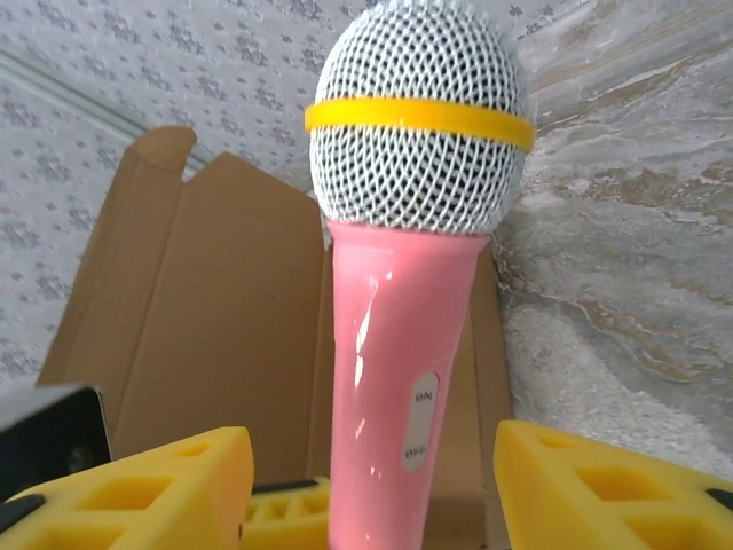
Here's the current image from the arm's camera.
The microphone at (395, 298) is at a depth of 9.8cm.
The point at (99, 238) is at a depth of 31.3cm.
The point at (135, 437) appears at a camera distance of 28.8cm.
Between the point at (448, 348) and the point at (651, 32), the more distant from the lens is the point at (651, 32).
Subtracting the depth of the point at (381, 110) from that of the point at (320, 358) gives 33.3cm.
The estimated depth of the point at (282, 458) from the camera is 36.2cm.
